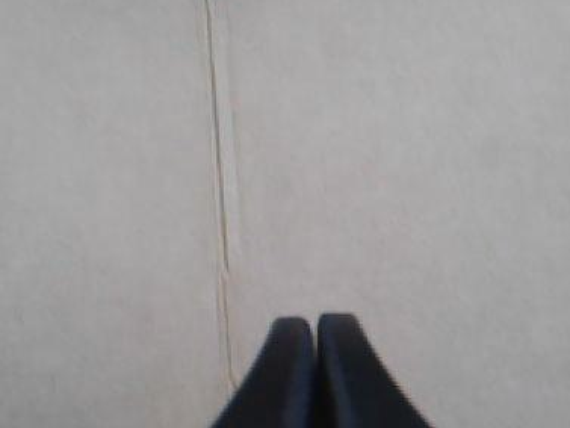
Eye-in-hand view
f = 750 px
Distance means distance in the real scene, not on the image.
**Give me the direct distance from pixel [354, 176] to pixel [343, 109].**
~27mm

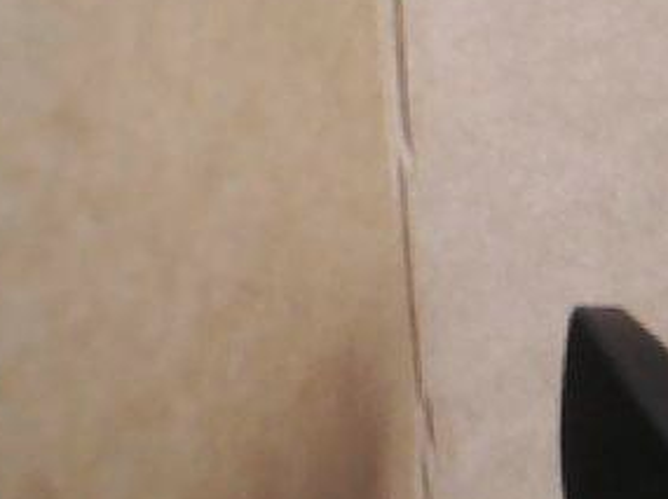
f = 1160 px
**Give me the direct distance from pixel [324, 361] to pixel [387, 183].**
~23mm

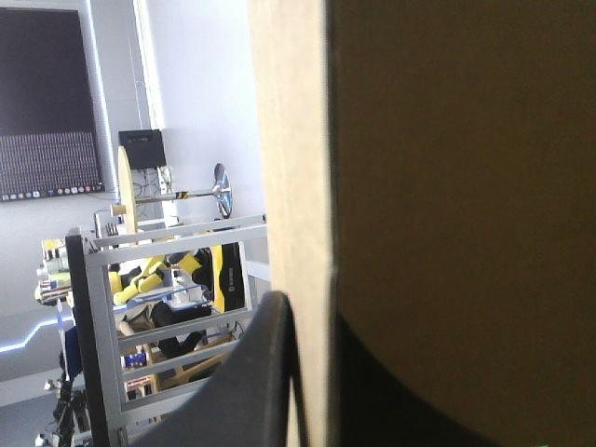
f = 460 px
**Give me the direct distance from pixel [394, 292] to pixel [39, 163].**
~4646mm

